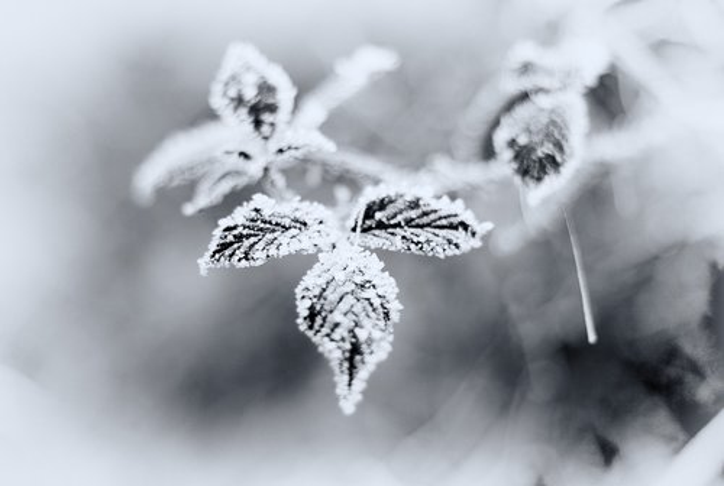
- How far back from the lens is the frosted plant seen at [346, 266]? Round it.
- Close to 21 cm.
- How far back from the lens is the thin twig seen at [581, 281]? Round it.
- Close to 26 cm.
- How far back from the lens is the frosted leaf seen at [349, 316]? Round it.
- Close to 20 cm.
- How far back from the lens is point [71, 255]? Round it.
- Close to 29 cm.
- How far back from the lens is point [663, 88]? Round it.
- Close to 28 cm.
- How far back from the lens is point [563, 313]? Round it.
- Close to 29 cm.
